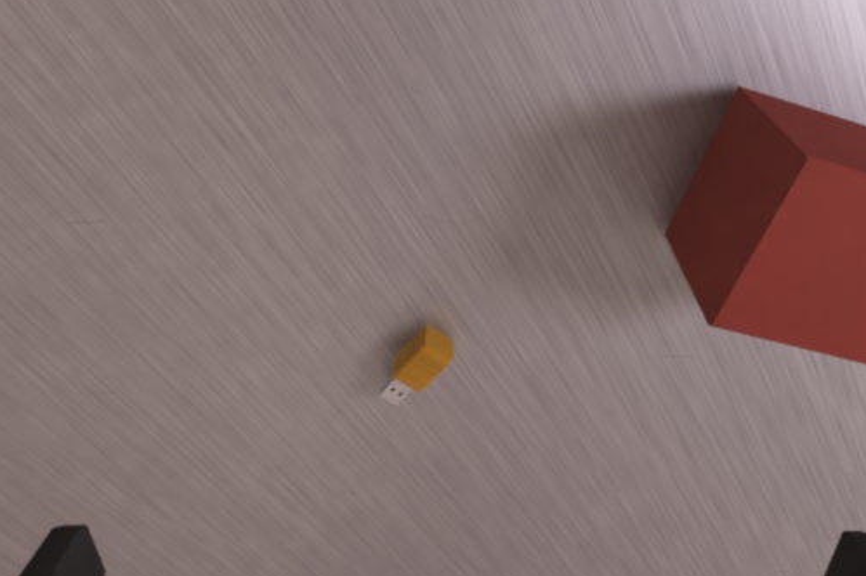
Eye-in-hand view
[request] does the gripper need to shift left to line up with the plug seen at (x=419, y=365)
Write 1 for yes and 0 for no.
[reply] 1
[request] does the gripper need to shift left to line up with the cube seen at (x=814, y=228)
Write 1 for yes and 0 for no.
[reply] 0
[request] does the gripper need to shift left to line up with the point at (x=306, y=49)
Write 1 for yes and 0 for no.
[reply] 1
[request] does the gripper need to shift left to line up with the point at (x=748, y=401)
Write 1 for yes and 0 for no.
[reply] 0
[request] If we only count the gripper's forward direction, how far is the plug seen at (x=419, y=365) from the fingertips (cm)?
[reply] 14.9cm
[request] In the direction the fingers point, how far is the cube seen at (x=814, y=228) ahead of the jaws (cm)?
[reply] 11.0cm
